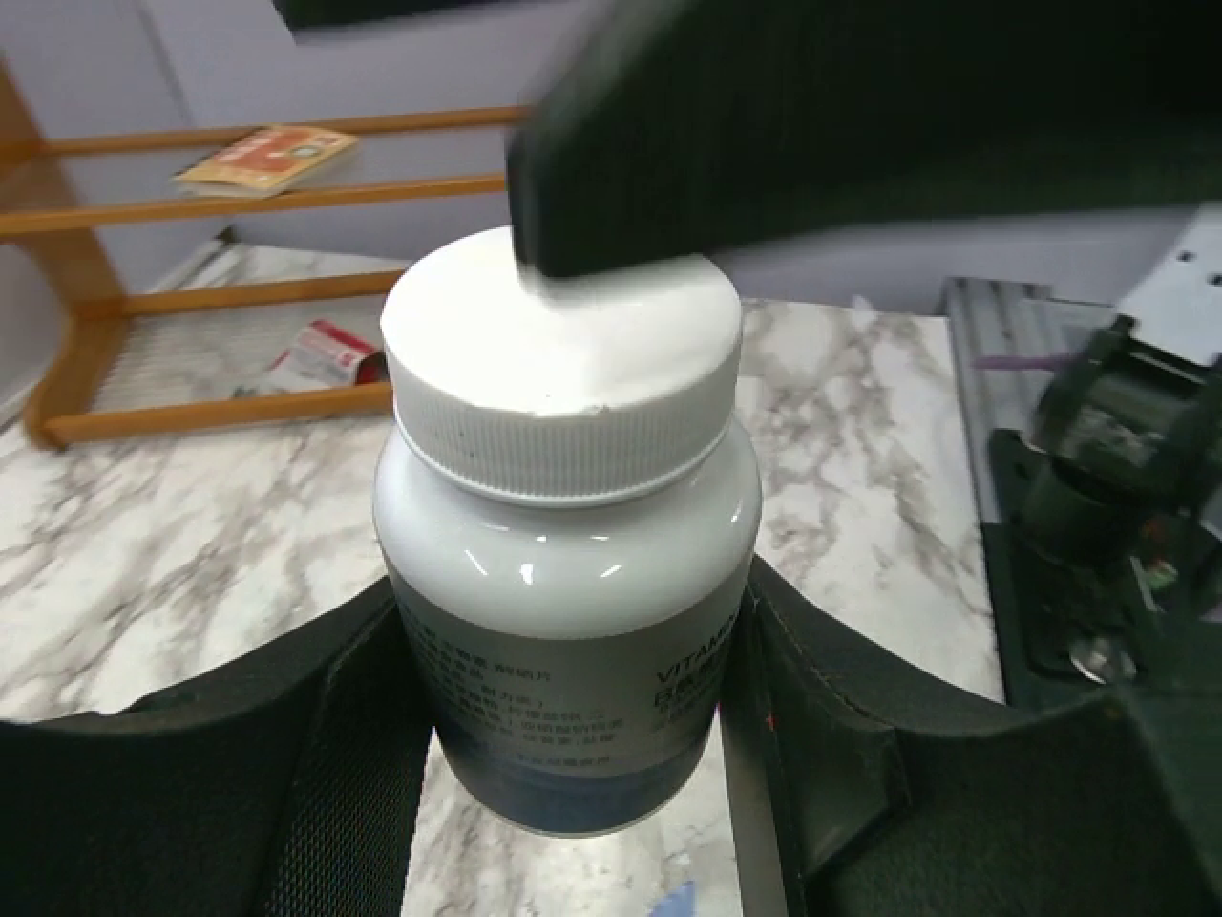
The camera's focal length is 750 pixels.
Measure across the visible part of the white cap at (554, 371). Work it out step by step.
Physical span ≈ 3.6 cm
Opposite edges: (385, 345), (734, 400)
Span in the image = √((734 - 385)² + (400 - 345)²) = 353 px
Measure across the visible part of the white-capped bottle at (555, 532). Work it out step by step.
Physical span ≈ 4.5 cm
Opposite edges: (377, 525), (753, 541)
Span in the image = √((753 - 377)² + (541 - 525)²) = 376 px
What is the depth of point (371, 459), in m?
0.533
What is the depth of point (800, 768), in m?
0.082
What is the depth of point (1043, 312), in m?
0.650
